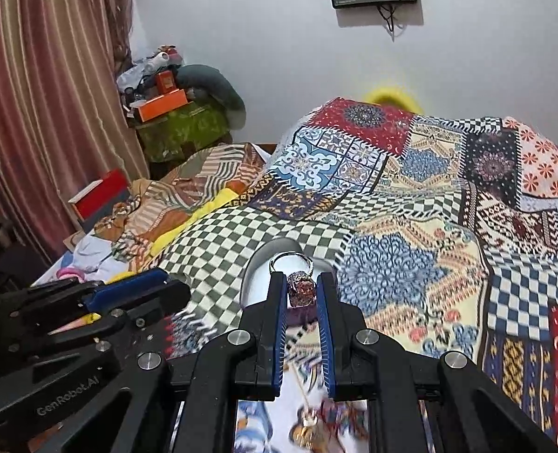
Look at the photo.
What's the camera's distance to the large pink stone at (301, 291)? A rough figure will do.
5 in.
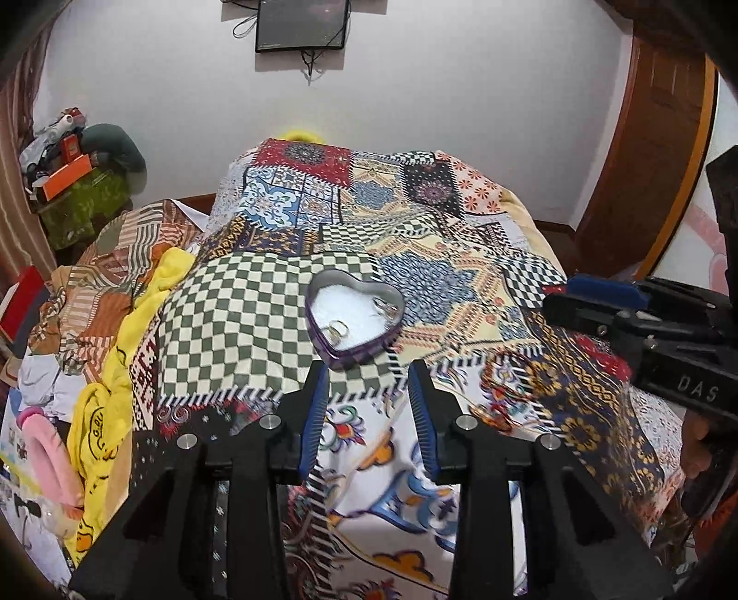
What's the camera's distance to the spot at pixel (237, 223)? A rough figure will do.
16 in.
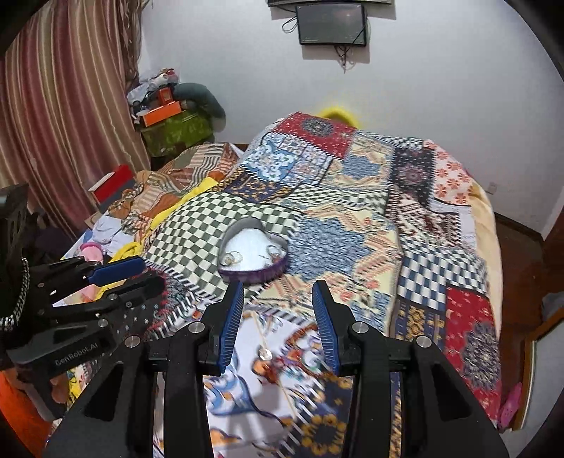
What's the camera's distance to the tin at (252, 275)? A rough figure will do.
11 in.
